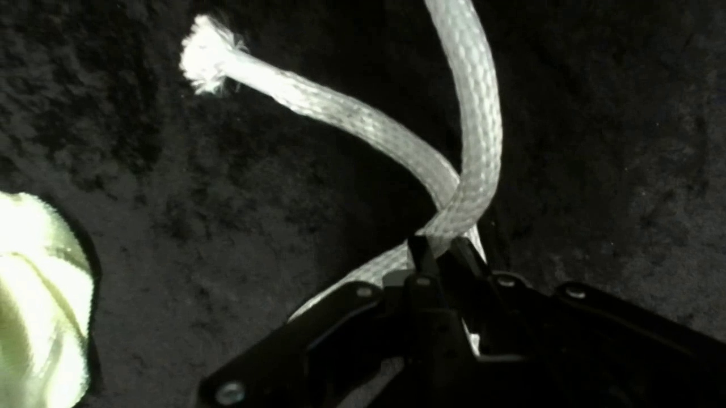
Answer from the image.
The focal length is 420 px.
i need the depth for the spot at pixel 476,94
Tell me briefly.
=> The camera sees the spot at pixel 476,94 at a depth of 0.135 metres.
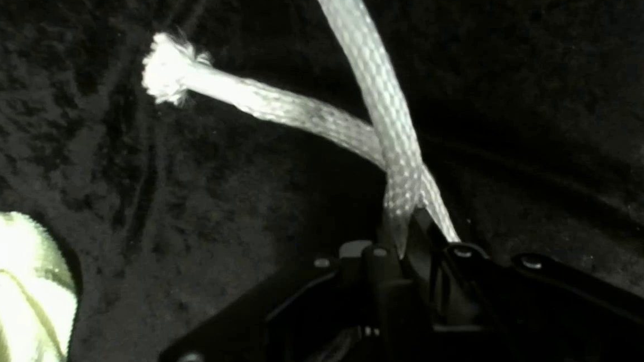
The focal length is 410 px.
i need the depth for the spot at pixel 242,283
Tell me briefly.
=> The camera sees the spot at pixel 242,283 at a depth of 0.193 metres.
